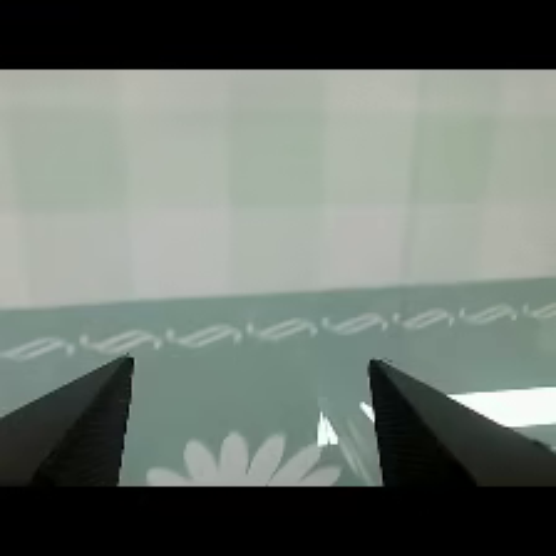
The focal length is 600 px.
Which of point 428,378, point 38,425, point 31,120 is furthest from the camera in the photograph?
point 428,378

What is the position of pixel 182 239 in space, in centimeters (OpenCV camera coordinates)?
(-3.1, -1.9, 24.1)

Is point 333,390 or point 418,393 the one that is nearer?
point 418,393

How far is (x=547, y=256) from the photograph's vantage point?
29.0 centimetres

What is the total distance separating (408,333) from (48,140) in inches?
7.07

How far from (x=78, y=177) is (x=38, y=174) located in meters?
0.014

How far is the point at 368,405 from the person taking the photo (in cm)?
29.3

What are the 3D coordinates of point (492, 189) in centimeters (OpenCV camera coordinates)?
(10.6, -4.4, 27.0)

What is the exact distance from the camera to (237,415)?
276 mm

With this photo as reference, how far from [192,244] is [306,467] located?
0.131 metres

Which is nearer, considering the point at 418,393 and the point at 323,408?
the point at 418,393

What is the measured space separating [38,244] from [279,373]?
0.388 ft

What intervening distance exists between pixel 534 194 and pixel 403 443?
0.711ft

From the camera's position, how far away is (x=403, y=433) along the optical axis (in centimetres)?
9.9

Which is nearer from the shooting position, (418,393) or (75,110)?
(418,393)

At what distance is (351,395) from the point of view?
28.9cm

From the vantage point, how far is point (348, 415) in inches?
11.51

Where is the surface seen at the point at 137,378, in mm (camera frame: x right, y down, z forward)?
(-52, 39, 256)

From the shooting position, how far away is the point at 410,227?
0.266 m

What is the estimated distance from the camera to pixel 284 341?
0.269m

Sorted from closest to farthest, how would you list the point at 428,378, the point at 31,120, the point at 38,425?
the point at 38,425
the point at 31,120
the point at 428,378

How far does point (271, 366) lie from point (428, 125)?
0.409 ft

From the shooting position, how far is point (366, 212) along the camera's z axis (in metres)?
0.258
